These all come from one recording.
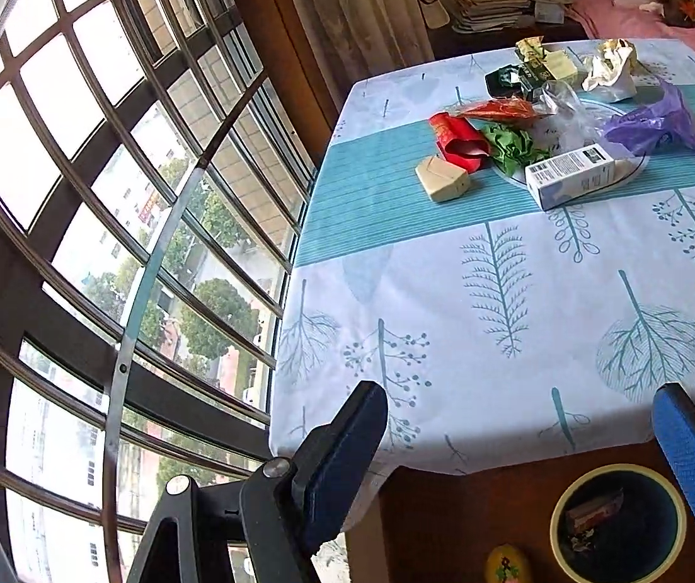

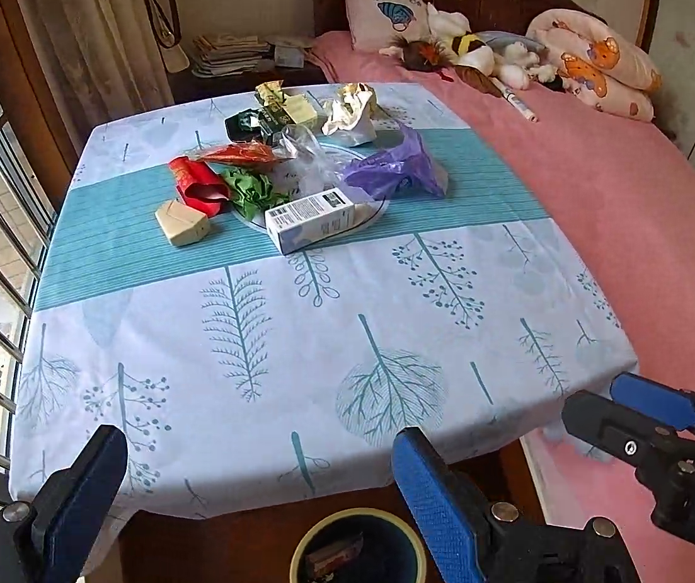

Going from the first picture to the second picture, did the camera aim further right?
yes

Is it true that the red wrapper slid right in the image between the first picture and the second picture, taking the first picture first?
no

